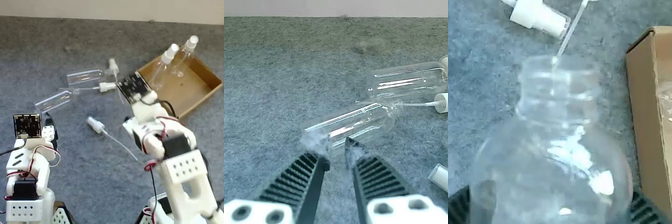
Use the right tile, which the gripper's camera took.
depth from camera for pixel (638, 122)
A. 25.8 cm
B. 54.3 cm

A

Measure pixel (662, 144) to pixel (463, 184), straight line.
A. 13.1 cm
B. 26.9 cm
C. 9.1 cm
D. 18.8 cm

A

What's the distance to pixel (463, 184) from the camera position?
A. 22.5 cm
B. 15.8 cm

A

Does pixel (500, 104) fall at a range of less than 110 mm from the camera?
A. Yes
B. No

B

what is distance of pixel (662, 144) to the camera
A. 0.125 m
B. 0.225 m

B

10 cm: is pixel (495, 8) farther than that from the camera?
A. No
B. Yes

B

